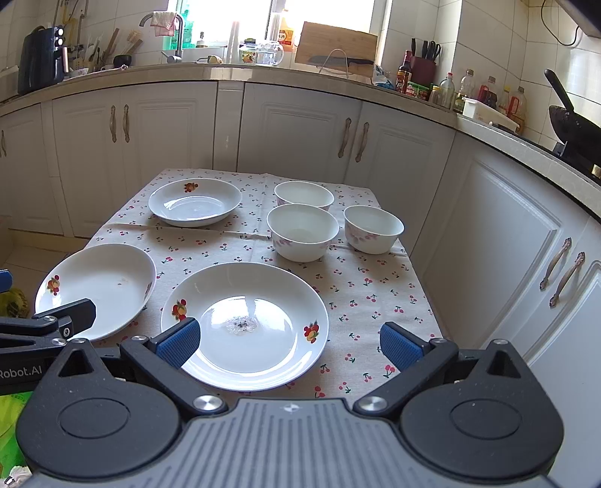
[request] For this photo, is the surface at (68, 318) or the surface at (494, 126) closer to the camera?
[reply] surface at (68, 318)
[request] camera to the surface at (429, 274) distance pls
Report lengths in millimetres. A rough figure will do.
[reply] 989
[request] Distance from camera to the surface at (317, 234): does it exceed 200 millimeters? Yes or no?
[reply] yes
[request] Given 140 millimeters, is the surface at (175, 301) nearer the camera than that? Yes or no?
[reply] no
[request] At what distance from the camera does the surface at (62, 235) appear (millimetres)? A rough figure will do.
[reply] 1052
[request] How far does the surface at (191, 315) lie from the point of view of this shot (millimetres)? A rough figure will do.
[reply] 303
[request] So how far is the surface at (68, 318) from the surface at (494, 126) (millimetres)? A rough figure will do.
[reply] 992
